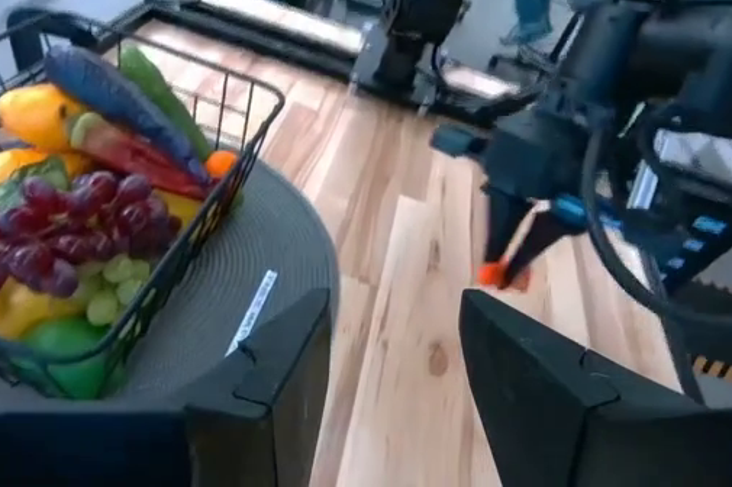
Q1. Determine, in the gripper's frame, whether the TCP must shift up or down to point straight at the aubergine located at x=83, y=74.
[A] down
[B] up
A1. B

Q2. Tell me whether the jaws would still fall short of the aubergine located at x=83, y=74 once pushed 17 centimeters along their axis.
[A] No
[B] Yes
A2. B

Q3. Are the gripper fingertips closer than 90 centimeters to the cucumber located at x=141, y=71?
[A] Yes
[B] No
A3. A

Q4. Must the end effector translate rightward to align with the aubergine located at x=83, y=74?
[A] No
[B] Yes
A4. A

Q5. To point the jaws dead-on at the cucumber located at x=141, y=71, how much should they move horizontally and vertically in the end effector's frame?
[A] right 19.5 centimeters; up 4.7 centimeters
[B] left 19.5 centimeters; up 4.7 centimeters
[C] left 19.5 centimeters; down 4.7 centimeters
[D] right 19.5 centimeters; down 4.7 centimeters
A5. B

